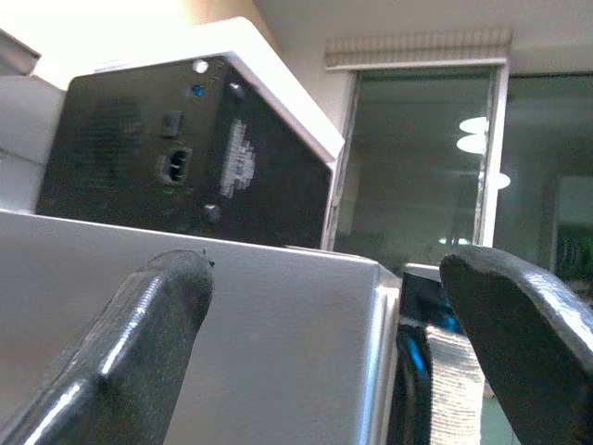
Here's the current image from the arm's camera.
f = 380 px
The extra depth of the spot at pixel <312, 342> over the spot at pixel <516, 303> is 9 cm.
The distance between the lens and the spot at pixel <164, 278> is 7 cm.
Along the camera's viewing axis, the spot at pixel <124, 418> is 6 cm out.
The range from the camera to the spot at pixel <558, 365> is 6 cm.
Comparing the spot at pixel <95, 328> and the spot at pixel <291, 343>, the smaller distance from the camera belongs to the spot at pixel <95, 328>.
